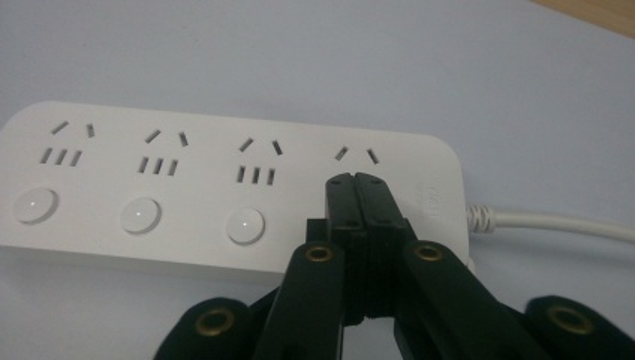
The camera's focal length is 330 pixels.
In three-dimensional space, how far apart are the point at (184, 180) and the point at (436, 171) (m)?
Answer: Best guess: 0.106 meters.
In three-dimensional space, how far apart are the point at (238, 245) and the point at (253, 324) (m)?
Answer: Best guess: 0.066 meters.
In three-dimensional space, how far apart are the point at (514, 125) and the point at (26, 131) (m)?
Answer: Best guess: 0.249 meters.
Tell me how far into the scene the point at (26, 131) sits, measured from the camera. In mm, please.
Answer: 142 millimeters.
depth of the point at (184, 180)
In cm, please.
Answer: It's roughly 13.4 centimeters from the lens.
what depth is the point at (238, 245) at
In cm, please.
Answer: I'd estimate 12.4 centimeters.
